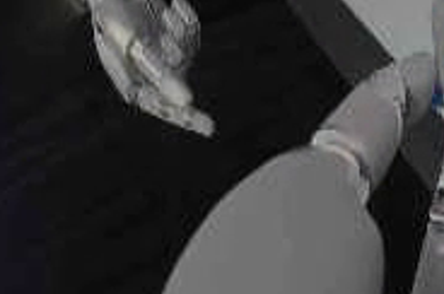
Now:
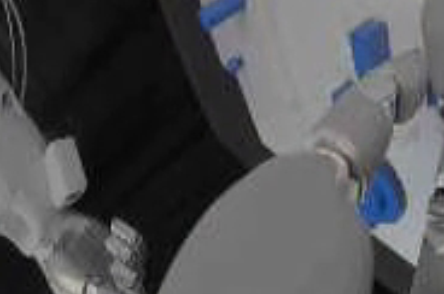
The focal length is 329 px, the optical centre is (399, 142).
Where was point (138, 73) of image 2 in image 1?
out of view
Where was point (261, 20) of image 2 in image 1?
out of view
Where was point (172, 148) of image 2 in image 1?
[230, 1]
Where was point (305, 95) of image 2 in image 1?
out of view
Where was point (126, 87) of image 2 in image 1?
out of view
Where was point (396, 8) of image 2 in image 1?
out of view
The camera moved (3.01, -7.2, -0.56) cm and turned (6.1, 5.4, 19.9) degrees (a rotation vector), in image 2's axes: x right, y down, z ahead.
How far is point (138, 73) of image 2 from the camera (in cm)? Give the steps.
In image 1: out of view, so can't triangulate
Estimated depth ≈ 91.9 cm
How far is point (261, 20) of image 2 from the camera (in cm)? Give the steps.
In image 1: out of view, so can't triangulate
Estimated depth ≈ 23.4 cm
